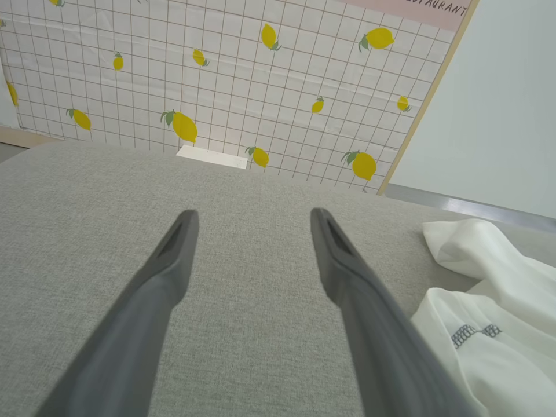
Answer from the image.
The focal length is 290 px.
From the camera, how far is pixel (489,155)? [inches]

43 in

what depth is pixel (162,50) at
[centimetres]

72 cm

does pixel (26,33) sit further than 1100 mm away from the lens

no

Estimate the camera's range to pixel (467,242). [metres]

0.30 m

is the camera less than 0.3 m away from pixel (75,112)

no

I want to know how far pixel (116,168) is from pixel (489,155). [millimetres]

1230 mm

